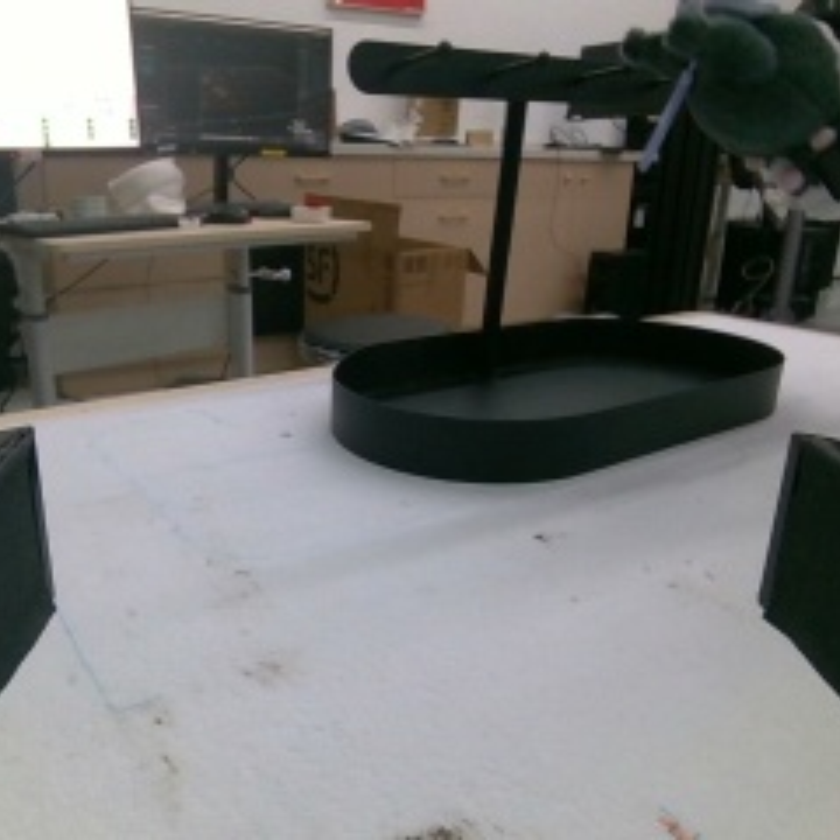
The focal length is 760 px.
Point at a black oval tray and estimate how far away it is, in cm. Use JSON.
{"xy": [624, 407], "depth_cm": 36.7}
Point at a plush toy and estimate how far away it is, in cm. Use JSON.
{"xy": [778, 92], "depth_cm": 30.8}
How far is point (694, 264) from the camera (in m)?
2.331
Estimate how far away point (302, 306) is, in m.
2.254
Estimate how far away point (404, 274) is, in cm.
204.9
